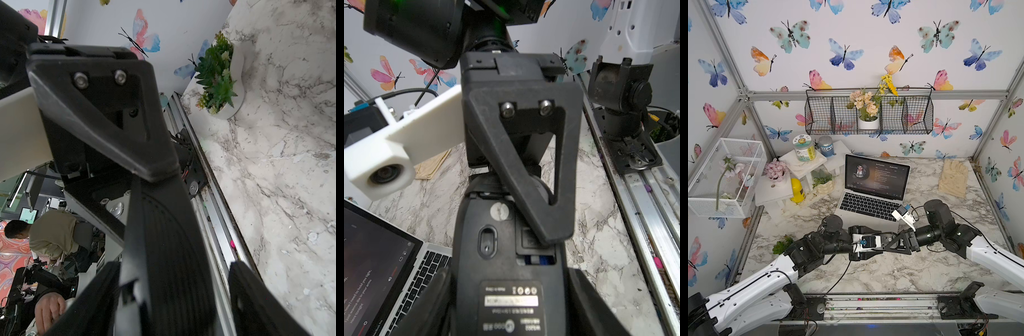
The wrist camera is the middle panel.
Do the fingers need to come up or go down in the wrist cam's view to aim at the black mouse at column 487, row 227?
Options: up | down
up
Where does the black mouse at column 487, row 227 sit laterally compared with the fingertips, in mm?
Left: 9 mm.
